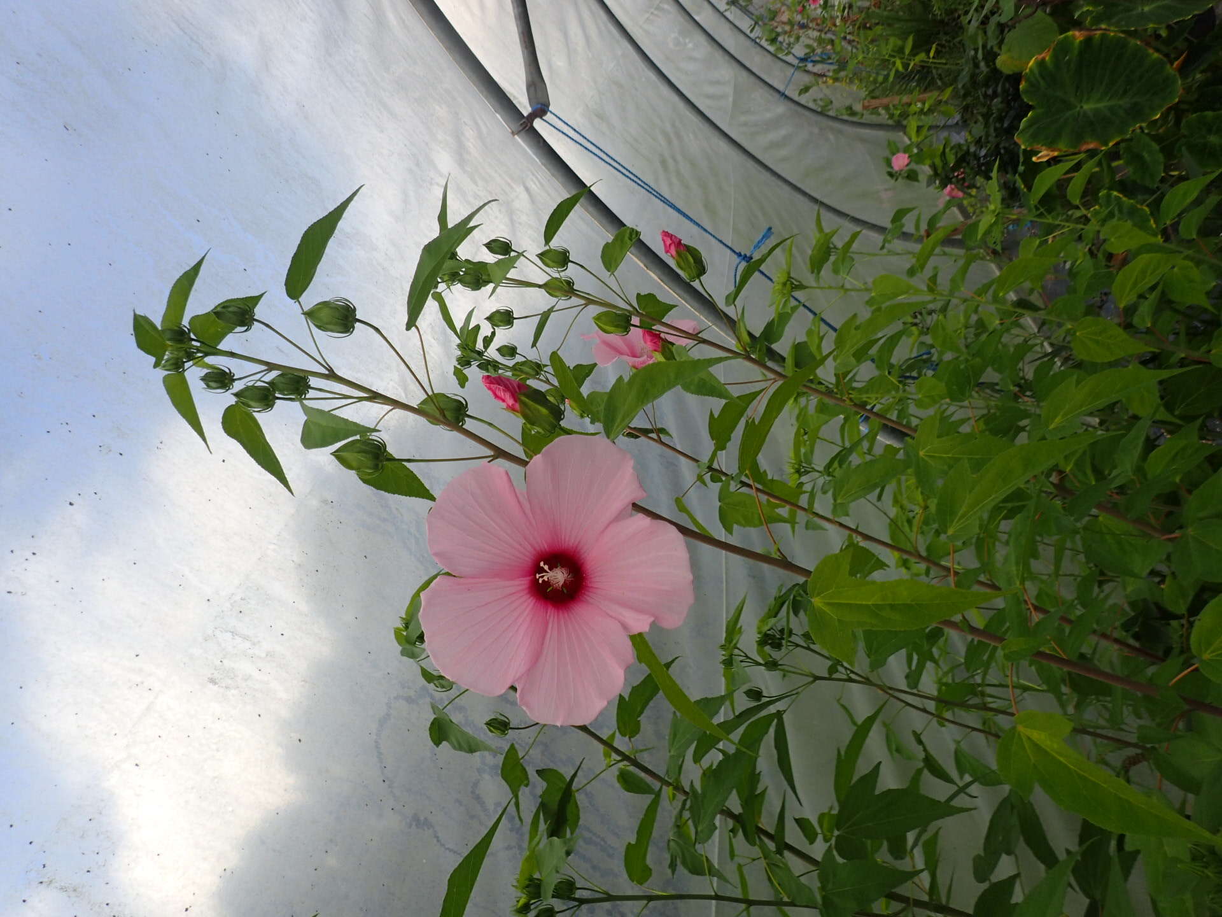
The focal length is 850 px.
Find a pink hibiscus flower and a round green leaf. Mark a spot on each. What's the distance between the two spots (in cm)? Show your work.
Pink hibiscus flower: pixel (550, 580), depth ≈ 48.7 cm
Round green leaf: pixel (1093, 92), depth ≈ 103.4 cm
Difference in the image plane ≈ 81.1 cm
Depth difference = 103.4 - 48.7 = 54.7 cm
Straight-line distance = sqrt(difference in the image plane^2 + depth difference^2) = sqrt(81.1^2 + 54.7^2) = 97.8 cm
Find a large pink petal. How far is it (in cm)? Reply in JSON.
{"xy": [482, 630], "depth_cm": 47.4}
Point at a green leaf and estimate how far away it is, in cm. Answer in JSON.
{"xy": [1091, 784], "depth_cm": 33.6}
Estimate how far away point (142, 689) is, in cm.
68.0
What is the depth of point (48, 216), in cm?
72.6
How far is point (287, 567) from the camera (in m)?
0.788
